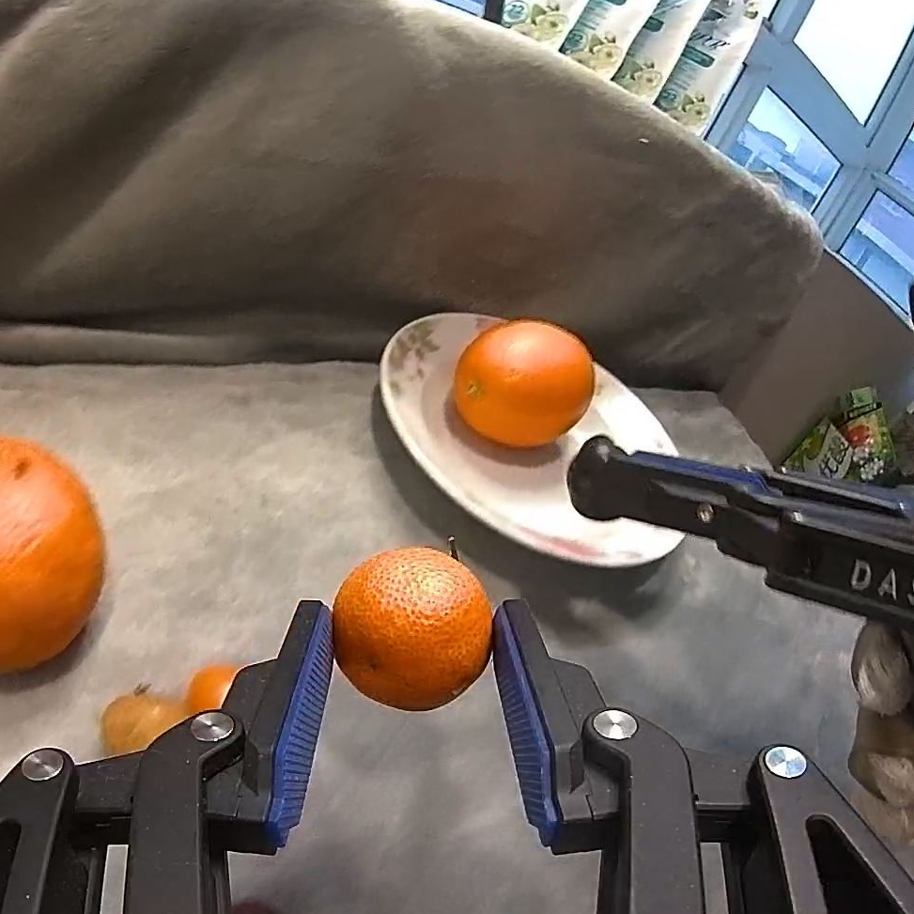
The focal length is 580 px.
Operator: In a Cartesian frame with y pointing up over the image, would subtracting the y of the small pebbly-skinned mandarin at (411, 628) from the y of the smooth orange at (523, 381) give a positive or negative number?
Robot: positive
Operator: Would it be accurate to say the smooth orange at (523, 381) is farther from the camera than the small pebbly-skinned mandarin at (411, 628)?
Robot: yes
Operator: If a depth map placed the small pebbly-skinned mandarin at (411, 628) at the distance where the smooth orange at (523, 381) really is, would the mapped distance for the small pebbly-skinned mandarin at (411, 628) be too high or too low?
Robot: too high
